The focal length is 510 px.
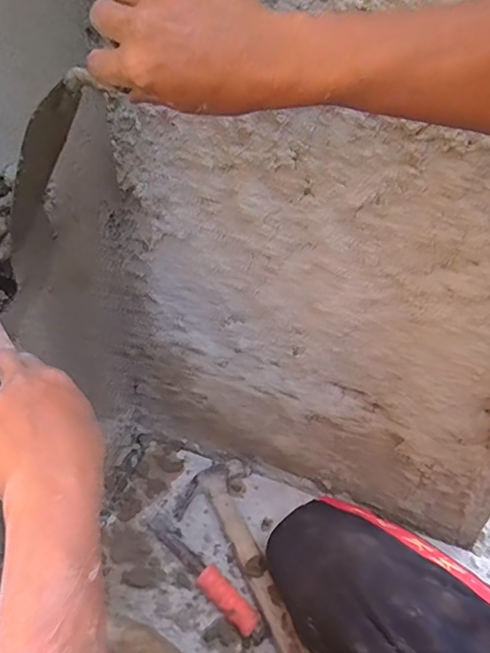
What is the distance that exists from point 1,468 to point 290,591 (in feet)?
1.334

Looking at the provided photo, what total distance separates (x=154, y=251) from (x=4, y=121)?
0.242 m

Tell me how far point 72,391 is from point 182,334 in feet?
1.047

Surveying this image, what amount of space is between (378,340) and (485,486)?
0.267 m

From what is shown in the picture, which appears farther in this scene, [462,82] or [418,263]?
[418,263]

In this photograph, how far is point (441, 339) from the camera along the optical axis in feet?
1.898

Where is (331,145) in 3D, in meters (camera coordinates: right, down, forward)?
(0.083, -0.174, 0.482)

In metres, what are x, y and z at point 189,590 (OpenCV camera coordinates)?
(-0.071, 0.339, 0.677)

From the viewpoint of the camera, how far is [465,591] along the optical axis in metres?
0.524

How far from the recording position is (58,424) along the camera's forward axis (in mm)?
366

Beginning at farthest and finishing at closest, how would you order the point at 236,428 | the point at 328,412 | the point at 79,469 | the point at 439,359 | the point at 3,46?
1. the point at 236,428
2. the point at 328,412
3. the point at 439,359
4. the point at 3,46
5. the point at 79,469

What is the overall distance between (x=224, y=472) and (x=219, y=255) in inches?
13.87

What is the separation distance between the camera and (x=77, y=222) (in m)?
0.549

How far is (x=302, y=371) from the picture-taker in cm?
68.1

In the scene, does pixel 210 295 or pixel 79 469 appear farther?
pixel 210 295

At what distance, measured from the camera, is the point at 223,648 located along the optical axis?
637 mm

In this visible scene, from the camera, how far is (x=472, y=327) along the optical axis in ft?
1.823

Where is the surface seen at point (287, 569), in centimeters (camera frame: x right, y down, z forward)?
(5.0, 28.7, 62.2)

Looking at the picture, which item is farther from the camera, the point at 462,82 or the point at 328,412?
the point at 328,412

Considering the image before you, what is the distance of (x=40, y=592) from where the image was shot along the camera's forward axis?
28.3 cm

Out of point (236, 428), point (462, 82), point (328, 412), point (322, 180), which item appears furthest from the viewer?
point (236, 428)

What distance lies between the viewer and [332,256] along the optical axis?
1.820 ft

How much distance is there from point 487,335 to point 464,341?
0.080ft
